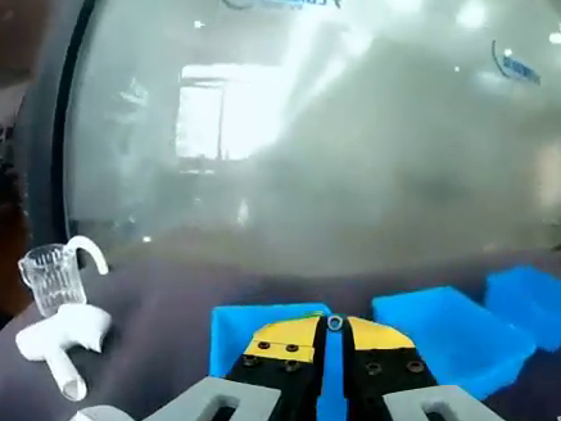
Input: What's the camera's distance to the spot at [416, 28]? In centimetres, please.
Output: Around 41.6 centimetres.
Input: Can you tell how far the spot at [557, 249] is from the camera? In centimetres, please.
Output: That's 56.5 centimetres.
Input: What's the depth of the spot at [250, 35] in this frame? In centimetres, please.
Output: I'd say 40.9 centimetres.
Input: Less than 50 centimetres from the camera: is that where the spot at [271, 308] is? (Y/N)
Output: Y
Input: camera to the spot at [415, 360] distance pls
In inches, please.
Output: About 2.7 inches.
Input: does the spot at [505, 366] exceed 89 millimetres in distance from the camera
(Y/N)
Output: Y
